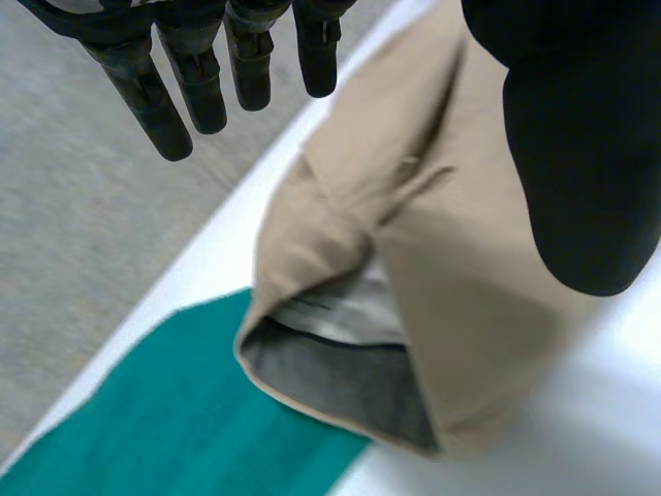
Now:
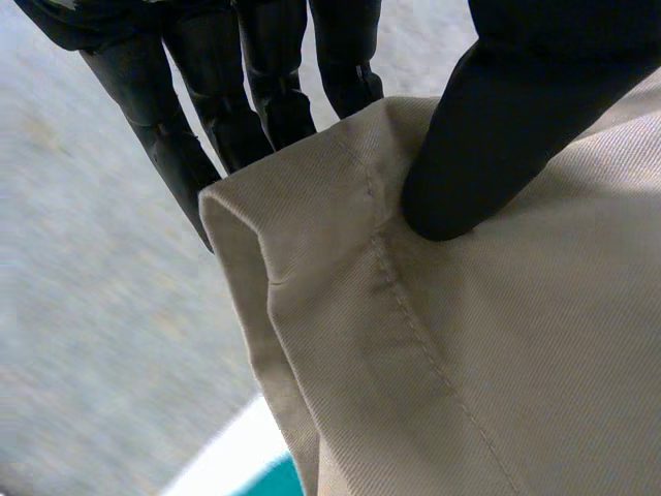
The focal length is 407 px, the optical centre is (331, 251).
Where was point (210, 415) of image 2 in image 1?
[63, 360]
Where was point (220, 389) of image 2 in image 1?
[70, 335]
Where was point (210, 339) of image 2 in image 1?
[51, 292]
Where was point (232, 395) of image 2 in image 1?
[83, 338]
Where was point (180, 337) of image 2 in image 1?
[19, 293]
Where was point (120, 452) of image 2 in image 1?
out of view
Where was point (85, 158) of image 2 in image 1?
out of view
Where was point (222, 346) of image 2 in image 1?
[65, 297]
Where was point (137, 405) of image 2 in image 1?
out of view
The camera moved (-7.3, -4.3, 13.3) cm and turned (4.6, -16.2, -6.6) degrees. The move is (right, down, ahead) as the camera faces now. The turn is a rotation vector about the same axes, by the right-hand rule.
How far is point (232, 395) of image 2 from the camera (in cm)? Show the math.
Same point in image 1: (83, 338)
Lens distortion: small
Corrected for the turn = (83, 338) rotated by (-4.6, 16.2, 6.6) degrees = (209, 340)
Disparity in y = 340 - 395 = -55 px
Pixels from centre = 340 - 251 = 89 px
Depth = (focal length * move down - pixels from centre * move ahead) / disparity = (407 * (-4.3) - 89 * 13.3) / (-55) = (-1750.1 - 1183.7) / (-55) = -2933.8 / (-55) = 53.3 cm
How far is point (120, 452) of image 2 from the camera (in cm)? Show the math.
Same point in image 1: out of view, so can't triangulate
Estimated depth ≈ 50.6 cm
